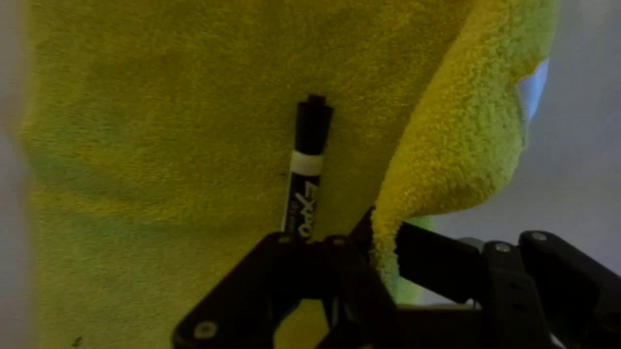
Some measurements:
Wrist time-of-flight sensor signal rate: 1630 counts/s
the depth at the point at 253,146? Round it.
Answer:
about 19 cm
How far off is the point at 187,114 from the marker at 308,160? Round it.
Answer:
about 7 cm
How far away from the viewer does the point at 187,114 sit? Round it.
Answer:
about 19 cm
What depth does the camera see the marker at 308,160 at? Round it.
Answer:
about 17 cm
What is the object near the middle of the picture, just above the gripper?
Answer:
A black Expo marker
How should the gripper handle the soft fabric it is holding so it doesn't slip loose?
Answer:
Keep a firm pinch on the edge and move it slowly and smoothly.
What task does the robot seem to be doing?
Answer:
Folding or lifting a cloth
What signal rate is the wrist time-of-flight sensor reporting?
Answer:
The sensor is reporting a signal rate of 1630 counts/s.
